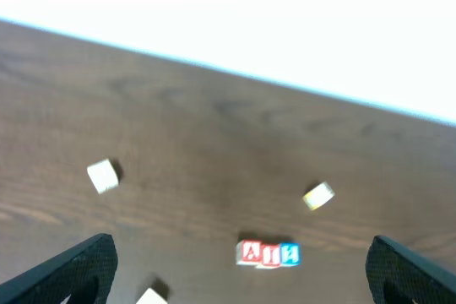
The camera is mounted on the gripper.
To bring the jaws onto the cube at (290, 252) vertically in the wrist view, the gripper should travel 0.235 m down.
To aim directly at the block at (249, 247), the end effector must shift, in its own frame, down.
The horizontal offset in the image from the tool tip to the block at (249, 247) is 0.014 m right.
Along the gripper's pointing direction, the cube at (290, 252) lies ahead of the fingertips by 0.225 m.
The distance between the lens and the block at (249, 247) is 0.388 m.
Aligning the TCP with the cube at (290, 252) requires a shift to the right.
